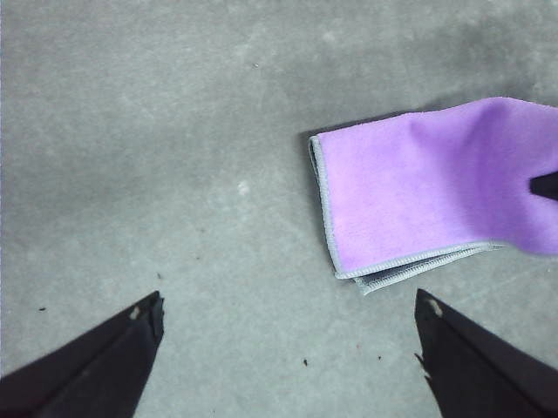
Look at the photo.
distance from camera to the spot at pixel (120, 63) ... 28.5 centimetres
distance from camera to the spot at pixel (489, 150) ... 30.8 centimetres
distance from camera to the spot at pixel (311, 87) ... 32.1 centimetres
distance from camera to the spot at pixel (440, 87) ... 35.4 centimetres
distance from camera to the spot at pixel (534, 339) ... 35.7 centimetres
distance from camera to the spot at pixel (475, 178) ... 32.0 centimetres
